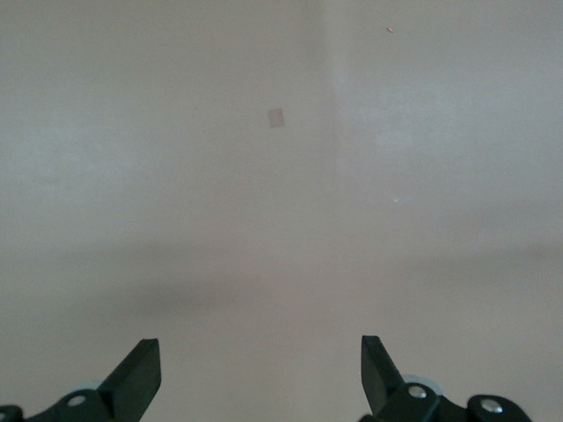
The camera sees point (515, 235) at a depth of 59.0 cm.
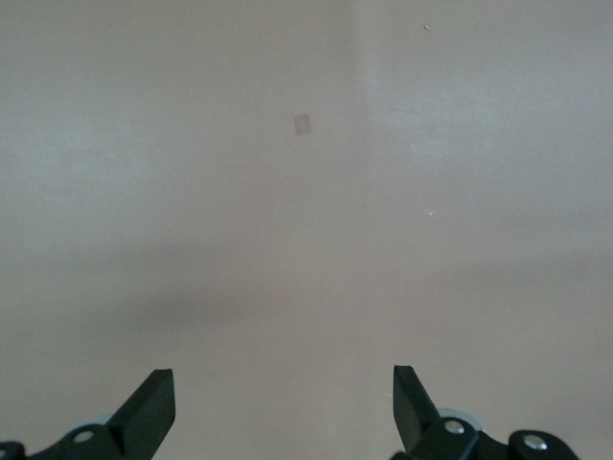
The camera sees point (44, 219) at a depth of 58.1 cm.
